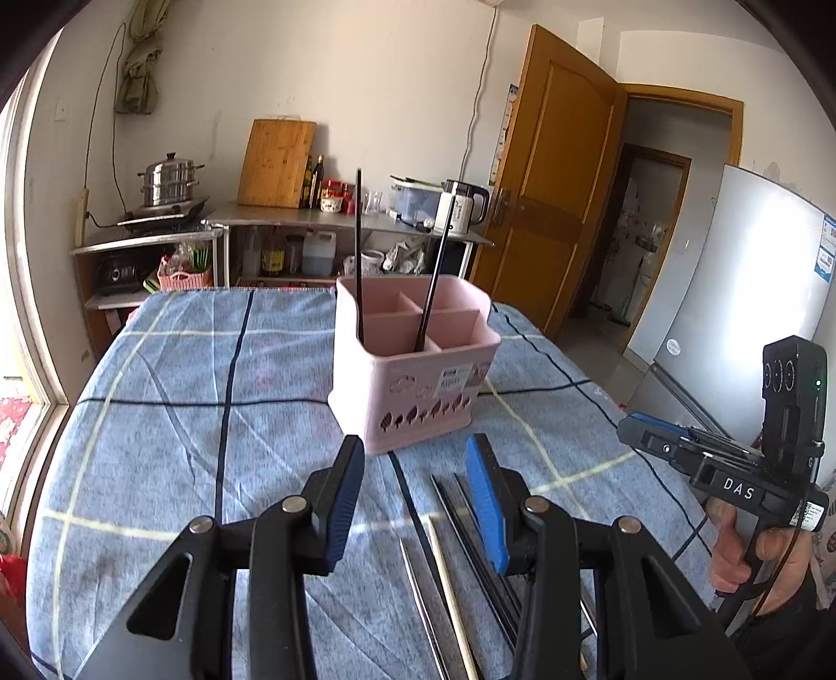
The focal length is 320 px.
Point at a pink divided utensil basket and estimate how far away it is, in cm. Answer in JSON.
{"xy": [393, 395], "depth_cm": 27.1}
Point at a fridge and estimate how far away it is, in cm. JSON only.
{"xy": [689, 388], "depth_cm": 73.6}
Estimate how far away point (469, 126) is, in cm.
137.4
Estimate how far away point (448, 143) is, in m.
1.405
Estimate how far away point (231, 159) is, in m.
1.110
